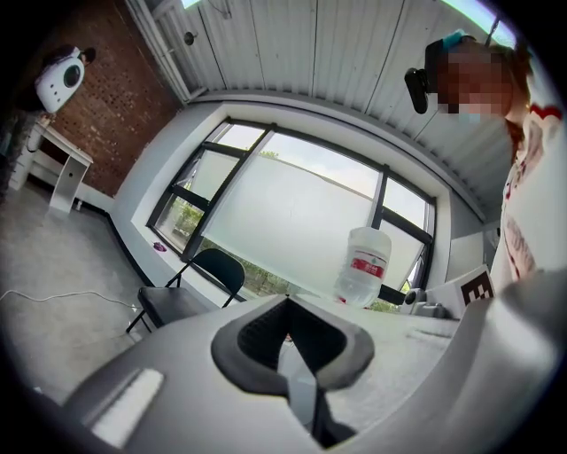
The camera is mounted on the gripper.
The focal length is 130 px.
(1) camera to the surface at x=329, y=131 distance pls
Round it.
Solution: 140 cm, roughly.
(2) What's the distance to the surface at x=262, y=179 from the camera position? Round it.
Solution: 150 cm or so.
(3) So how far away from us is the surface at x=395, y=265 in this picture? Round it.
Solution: The depth is 121 cm.
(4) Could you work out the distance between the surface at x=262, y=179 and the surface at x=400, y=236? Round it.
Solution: I'd say 173 cm.
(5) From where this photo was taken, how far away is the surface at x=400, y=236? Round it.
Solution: Approximately 126 cm.
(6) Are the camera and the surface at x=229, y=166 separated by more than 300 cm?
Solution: No
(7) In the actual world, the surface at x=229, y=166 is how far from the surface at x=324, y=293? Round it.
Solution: I get 189 cm.
